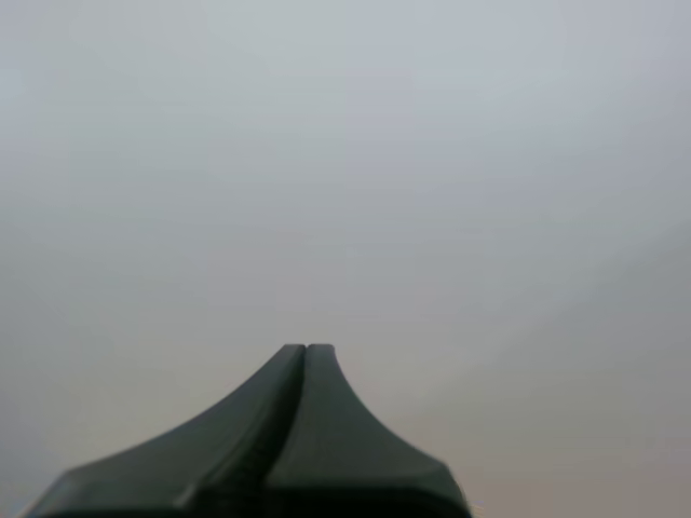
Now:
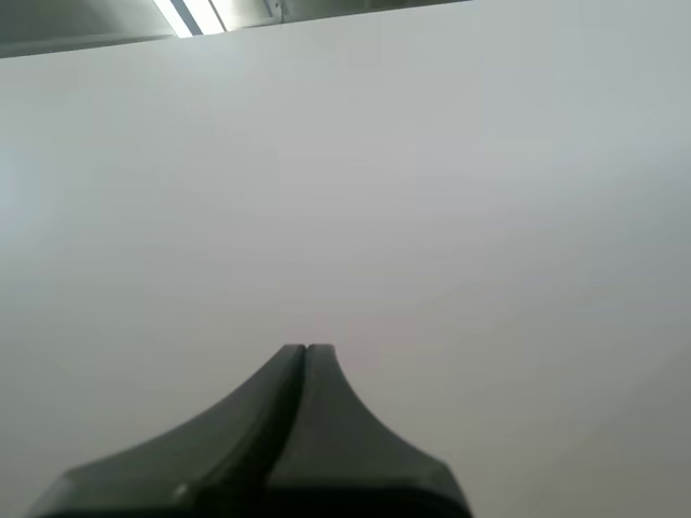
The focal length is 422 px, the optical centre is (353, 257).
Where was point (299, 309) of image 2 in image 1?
[288, 136]
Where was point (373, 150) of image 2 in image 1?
out of view
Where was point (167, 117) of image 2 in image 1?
out of view
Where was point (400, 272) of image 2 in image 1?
[403, 105]
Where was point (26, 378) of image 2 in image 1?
out of view
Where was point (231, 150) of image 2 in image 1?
out of view
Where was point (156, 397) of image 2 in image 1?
[124, 220]
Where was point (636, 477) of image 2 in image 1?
[615, 342]
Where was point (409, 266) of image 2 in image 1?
[415, 99]
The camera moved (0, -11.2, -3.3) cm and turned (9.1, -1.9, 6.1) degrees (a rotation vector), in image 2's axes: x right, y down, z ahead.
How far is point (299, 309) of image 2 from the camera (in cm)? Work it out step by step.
Same point in image 1: (288, 136)
Lens distortion: small
Without the rotation = (288, 136) rotated by (-9.1, 1.9, -6.1) degrees = (295, 213)
Disparity in y = 213 − 309 = -96 px
Pixels from centre = 213 − 257 = -44 px
Depth = (focal length × move down − pixels from centre × move ahead) ÷ disparity = (422 × (-11.2) − (-44) × (-3.3)) ÷ (-96) = (-4726.4 − 145.2) ÷ (-96) = -4871.6 ÷ (-96) = 50.7 cm
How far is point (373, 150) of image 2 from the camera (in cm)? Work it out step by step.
Same point in image 1: out of view, so can't triangulate
Depth ≈ 50.4 cm
